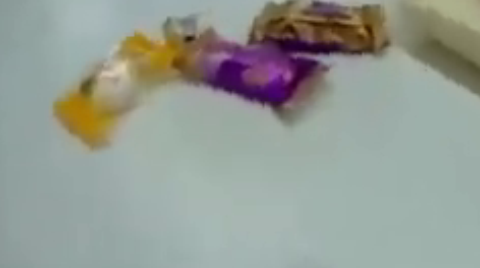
Tell me how far into the scene the purple wrapper located at 253,72 sits, measured from the camera. 22.3 centimeters
For my lab report, what is the width of the purple wrapper located at 253,72? 3.0 centimeters
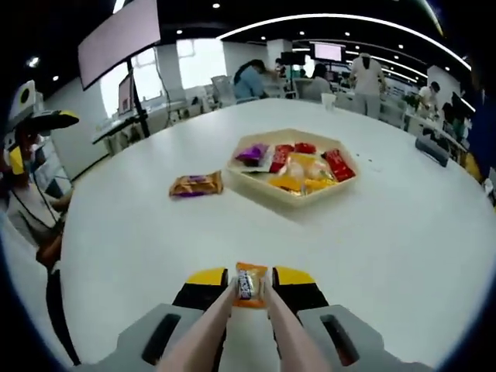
Tell me how far into the scene the tray sits, measured from the camera. 32.5 centimeters
For my lab report, what is the width of the snack located at 188,186? 3.0 centimeters
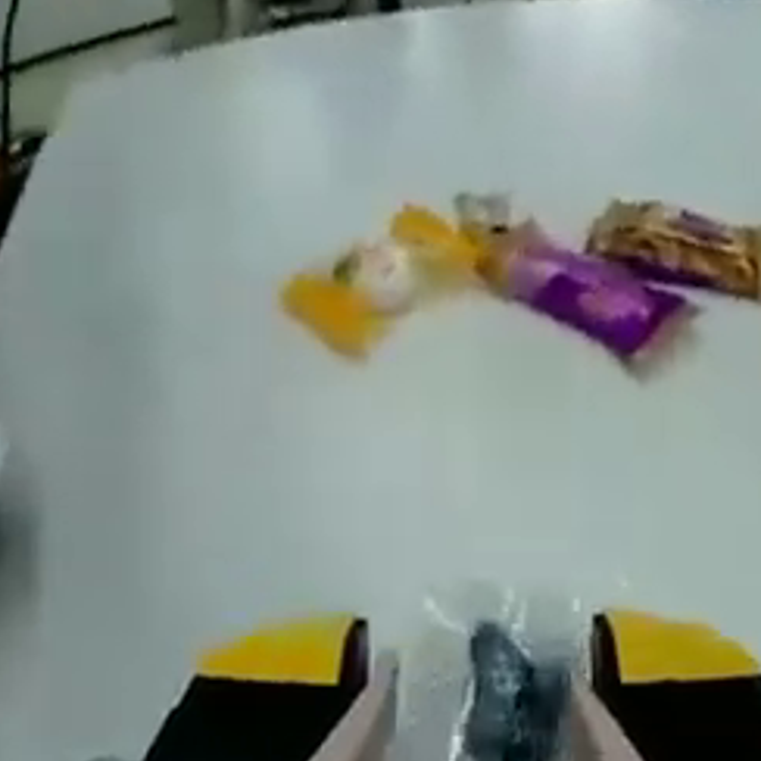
Tell me how far into the scene the purple wrapper located at 578,288 sits, measured from the camera. 24.2 centimeters
